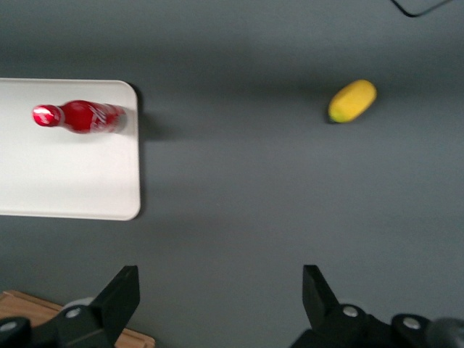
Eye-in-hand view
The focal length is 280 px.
Could you tell me the width of the yellow lemon at (355, 97)? A rough figure will do. -> 0.05 meters
How wide does the coke bottle at (81, 116) measure? A rough figure will do. -> 0.05 meters
which one closer to camera, the tray at (59, 173) or the coke bottle at (81, 116)? -> The coke bottle
